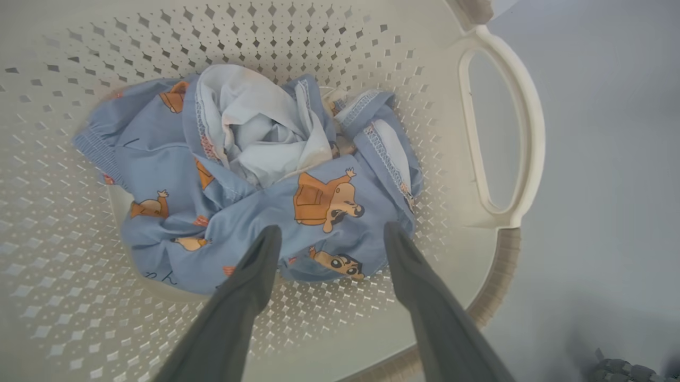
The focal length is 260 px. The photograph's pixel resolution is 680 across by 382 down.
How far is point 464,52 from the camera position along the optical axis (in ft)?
0.432

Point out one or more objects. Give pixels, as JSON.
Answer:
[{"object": "clothes", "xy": [319, 196]}]

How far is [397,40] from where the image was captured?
0.160 m
